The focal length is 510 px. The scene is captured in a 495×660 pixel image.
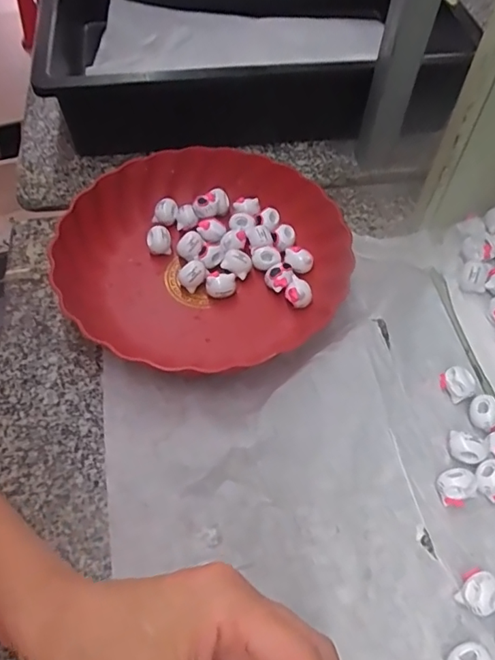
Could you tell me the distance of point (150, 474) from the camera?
1.160ft

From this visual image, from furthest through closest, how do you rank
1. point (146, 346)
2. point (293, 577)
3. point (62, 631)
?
1. point (146, 346)
2. point (293, 577)
3. point (62, 631)

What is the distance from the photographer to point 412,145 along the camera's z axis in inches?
21.23

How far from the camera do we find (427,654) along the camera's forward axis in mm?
305

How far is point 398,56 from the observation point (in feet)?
1.51

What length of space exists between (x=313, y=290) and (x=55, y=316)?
0.745ft

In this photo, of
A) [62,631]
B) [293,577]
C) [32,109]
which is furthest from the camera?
[32,109]

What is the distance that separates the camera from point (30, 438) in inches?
14.78

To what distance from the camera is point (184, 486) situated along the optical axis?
1.154ft

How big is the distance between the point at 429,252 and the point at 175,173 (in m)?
0.26

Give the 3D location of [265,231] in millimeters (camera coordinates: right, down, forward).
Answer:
(17, -91, 474)

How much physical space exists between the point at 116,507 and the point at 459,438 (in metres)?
0.25

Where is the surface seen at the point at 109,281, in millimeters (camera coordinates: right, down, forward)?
(-126, -44, 461)

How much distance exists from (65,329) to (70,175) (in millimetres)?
198

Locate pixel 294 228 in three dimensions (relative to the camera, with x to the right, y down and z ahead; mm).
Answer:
(45, -97, 490)

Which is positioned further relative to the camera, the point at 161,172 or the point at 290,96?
the point at 290,96

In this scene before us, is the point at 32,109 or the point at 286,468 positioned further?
the point at 32,109

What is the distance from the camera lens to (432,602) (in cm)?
32.2

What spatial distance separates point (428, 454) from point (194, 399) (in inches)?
7.06

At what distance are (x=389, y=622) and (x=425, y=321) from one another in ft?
0.78

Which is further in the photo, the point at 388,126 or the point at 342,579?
the point at 388,126

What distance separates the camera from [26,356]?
0.41 meters

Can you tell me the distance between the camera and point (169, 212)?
0.49 meters
